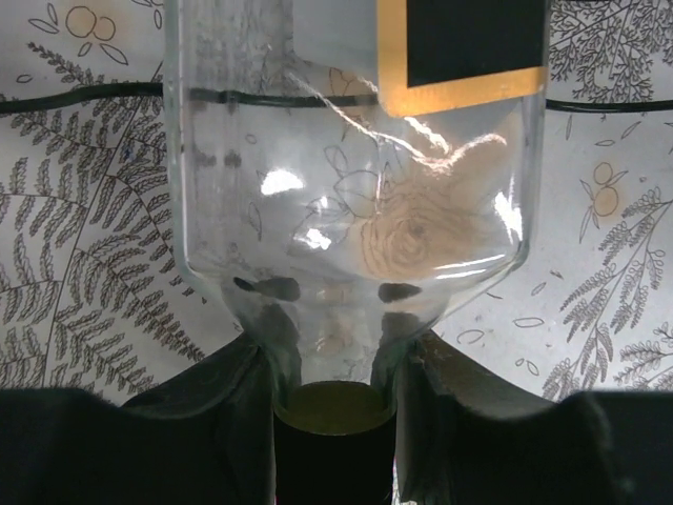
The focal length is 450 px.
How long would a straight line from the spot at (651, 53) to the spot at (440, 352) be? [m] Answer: 0.153 metres.
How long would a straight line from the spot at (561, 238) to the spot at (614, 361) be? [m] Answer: 0.060 metres.
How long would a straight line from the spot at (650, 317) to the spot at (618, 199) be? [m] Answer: 0.053 metres.
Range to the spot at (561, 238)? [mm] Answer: 170 millimetres.
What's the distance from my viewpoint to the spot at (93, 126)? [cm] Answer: 13.9 centimetres.
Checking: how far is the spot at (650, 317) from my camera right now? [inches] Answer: 7.2 inches.
